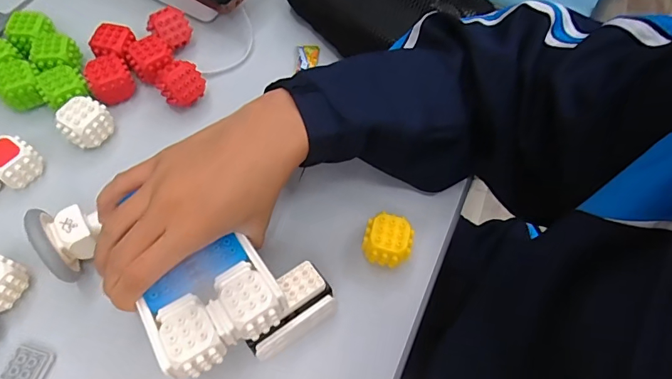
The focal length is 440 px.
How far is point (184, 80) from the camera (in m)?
0.390
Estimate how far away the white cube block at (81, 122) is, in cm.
38.1
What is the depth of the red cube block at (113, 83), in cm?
40.5
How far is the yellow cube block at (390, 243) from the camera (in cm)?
35.2
